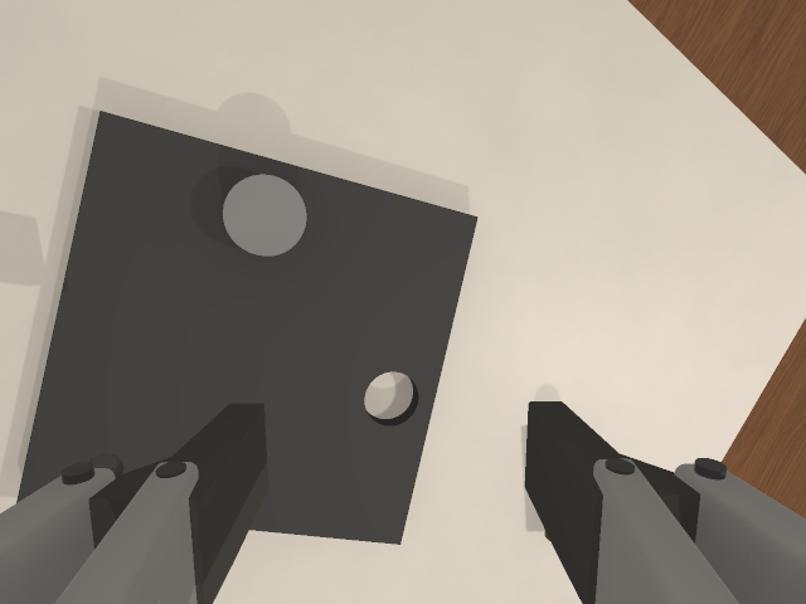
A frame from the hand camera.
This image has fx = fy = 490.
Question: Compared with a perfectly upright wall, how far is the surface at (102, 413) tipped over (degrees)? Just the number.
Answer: 90

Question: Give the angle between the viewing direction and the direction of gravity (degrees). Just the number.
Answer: 14

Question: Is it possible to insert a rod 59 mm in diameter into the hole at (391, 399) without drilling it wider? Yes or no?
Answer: No

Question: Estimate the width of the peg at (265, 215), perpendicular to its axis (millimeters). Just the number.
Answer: 37

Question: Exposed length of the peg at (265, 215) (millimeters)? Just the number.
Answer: 16

